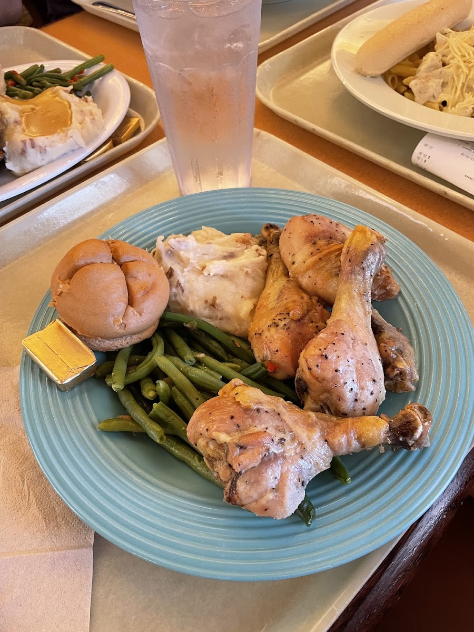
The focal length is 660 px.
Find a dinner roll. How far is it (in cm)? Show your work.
Location: (110, 293)
Edges: (54, 270), (160, 315)
Apparent size = √((160 - 54)² + (315 - 270)²) = 115 px
Actual size ≈ 6.9 cm
Depth = focal length × actual size / apparent size = 660 × 6.9 / 115 = 39.6 cm
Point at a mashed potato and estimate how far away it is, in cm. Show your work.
Location: (214, 275)
Edges: (158, 237), (255, 304)
Apparent size = √((255 - 158)² + (304 - 237)²) = 118 px
Actual size ≈ 7.7 cm
Depth = focal length × actual size / apparent size = 660 × 7.7 / 118 = 43.1 cm
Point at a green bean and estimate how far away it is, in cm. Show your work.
Location: (211, 332)
Edges: (165, 312), (254, 358)
Apparent size = √((254 - 165)² + (358 - 312)²) = 100 px
Actual size ≈ 6.4 cm
Depth = focal length × actual size / apparent size = 660 × 6.4 / 100 = 42.2 cm
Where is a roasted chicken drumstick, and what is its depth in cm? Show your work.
Location: (285, 444)
Edges: (193, 444), (426, 433)
Apparent size = √((426 - 193)² + (444 - 433)²) = 233 px
Actual size ≈ 11.8 cm
Depth = focal length × actual size / apparent size = 660 × 11.8 / 233 = 33.4 cm
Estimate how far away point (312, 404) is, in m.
0.365
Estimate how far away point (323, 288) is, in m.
0.406
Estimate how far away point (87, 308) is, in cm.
38.4
